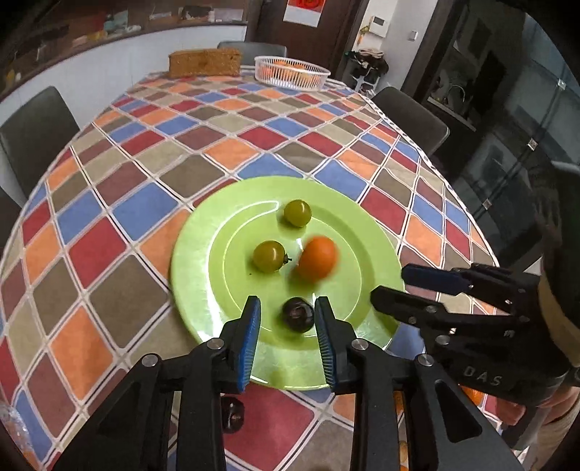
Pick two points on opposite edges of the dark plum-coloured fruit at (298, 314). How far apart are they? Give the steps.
Real span ≈ 2.5 cm
Edges: (287, 328), (308, 303)
Span in the image = sqrt((308 - 287)^2 + (328 - 303)^2) = 33 px
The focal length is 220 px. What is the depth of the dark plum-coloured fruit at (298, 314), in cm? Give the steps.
Depth = focal length * real span / span in the image = 220 * 2.5 / 33 = 16.7 cm
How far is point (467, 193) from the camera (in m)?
1.04
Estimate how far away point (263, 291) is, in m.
0.19
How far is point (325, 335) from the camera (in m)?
0.09
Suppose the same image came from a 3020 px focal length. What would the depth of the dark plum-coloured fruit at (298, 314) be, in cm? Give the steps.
Depth = focal length * real span / span in the image = 3020 * 2.5 / 33 = 228.8 cm
